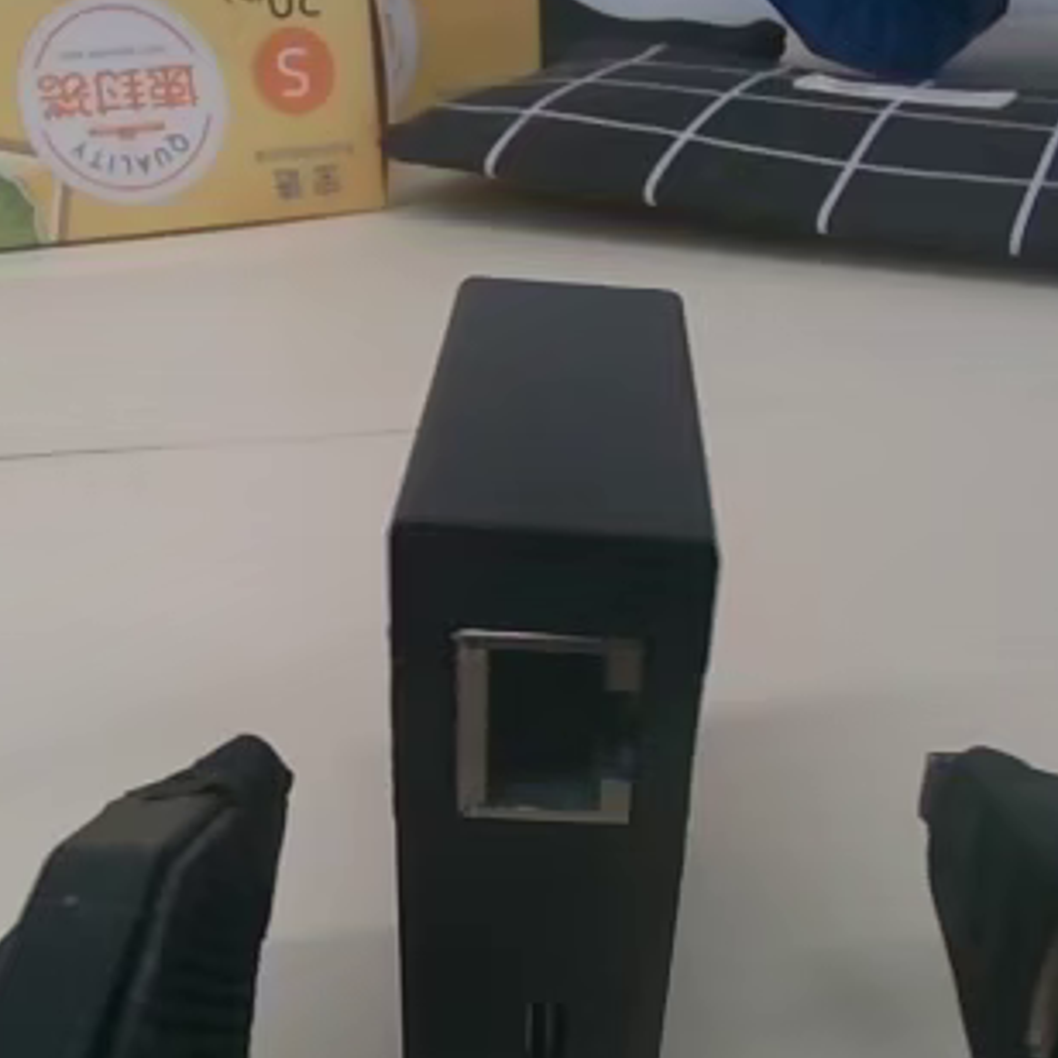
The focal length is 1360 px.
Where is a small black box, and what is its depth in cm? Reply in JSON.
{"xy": [547, 723], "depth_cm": 8.8}
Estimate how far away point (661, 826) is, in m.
0.093
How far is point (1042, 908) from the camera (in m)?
0.082
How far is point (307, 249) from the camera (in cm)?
30.8
